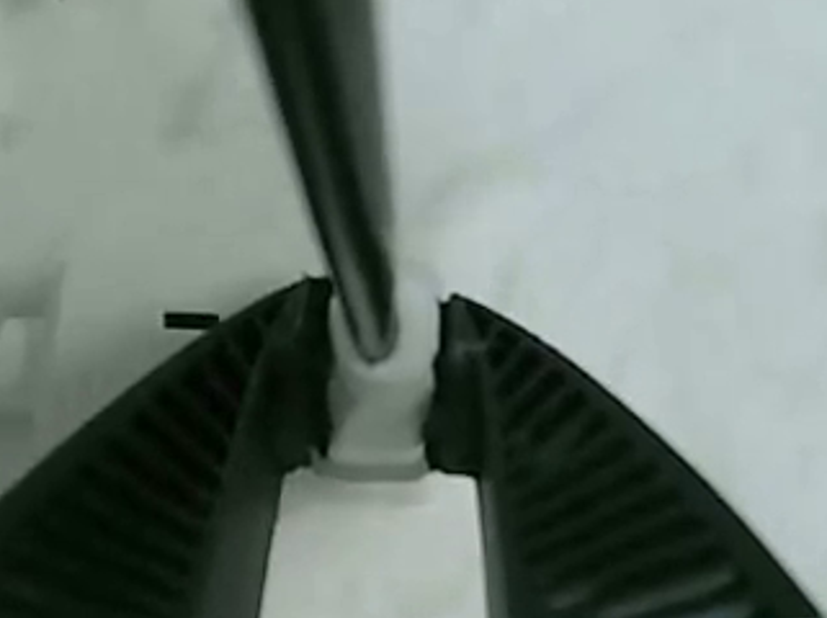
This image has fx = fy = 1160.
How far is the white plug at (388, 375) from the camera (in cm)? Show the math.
True size ≈ 1.1 cm
Edge pixels: (334, 372), (434, 379)
Size in pixels = √((434 − 334)² + (379 − 372)²) = 100 px
Depth = focal length × true size ÷ size in pixels = 1160 × 1.1 ÷ 100 = 12.8 cm
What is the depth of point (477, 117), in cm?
17.0
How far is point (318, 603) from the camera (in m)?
0.150
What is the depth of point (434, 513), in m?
0.154
